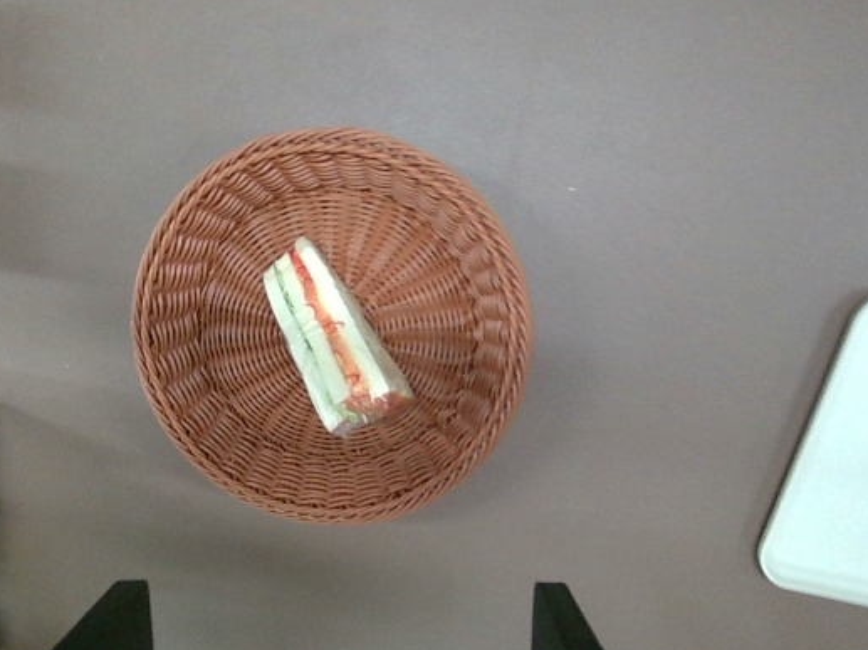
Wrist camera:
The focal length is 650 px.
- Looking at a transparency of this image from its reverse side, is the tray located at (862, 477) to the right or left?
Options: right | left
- left
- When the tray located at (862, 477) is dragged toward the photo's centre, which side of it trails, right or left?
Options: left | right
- right
